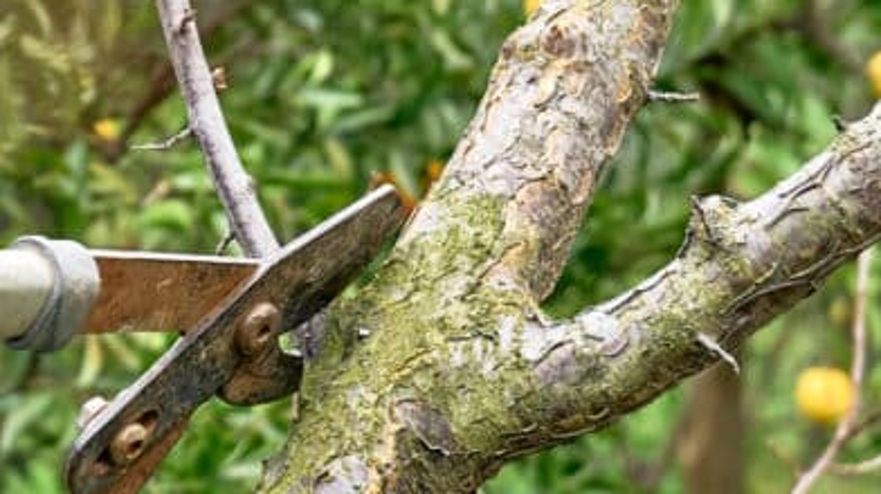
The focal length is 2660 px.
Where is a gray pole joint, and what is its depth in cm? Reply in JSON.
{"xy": [61, 295], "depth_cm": 97.8}
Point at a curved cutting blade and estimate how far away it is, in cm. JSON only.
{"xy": [228, 340], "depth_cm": 107.0}
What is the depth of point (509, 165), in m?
1.083
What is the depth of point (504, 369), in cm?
101.9
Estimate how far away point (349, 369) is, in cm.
104.9
